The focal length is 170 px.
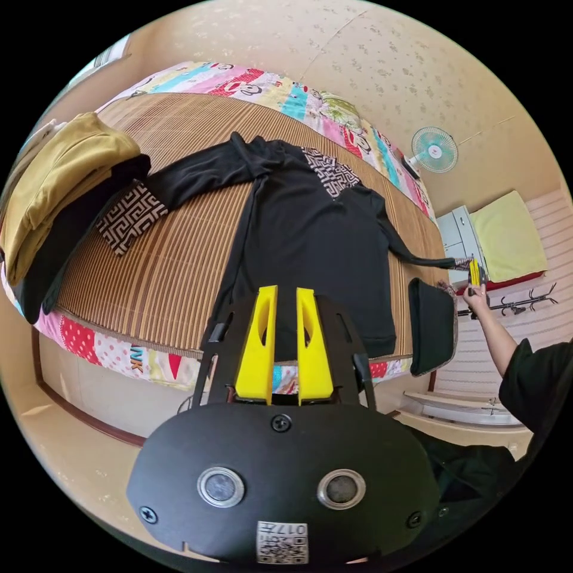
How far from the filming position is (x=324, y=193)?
19.75 inches

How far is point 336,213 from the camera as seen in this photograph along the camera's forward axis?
0.506 meters

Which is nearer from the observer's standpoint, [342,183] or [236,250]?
[236,250]

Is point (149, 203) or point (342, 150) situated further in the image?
point (342, 150)

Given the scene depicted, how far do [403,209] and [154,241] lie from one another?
1118 mm

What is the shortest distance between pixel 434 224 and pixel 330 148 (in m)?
1.068

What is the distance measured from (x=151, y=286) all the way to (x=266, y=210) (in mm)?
325

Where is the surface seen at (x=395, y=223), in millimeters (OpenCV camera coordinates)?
(518, -338, 688)

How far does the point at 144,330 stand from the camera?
0.251 metres

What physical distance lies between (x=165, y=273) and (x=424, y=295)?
890 millimetres

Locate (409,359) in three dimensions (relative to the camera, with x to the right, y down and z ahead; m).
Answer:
(0.510, 0.280, 0.574)

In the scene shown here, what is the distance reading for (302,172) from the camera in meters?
0.483

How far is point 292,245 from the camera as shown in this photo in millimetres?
423

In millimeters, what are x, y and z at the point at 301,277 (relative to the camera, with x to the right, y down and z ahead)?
(29, -39, 416)

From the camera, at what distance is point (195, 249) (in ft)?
1.054

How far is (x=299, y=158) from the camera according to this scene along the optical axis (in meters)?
0.479

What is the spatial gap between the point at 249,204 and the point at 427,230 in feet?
3.906

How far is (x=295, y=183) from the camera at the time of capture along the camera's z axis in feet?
1.517

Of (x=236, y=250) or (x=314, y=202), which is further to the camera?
(x=314, y=202)

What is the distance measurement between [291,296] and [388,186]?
920 millimetres

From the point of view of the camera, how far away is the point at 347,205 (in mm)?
528
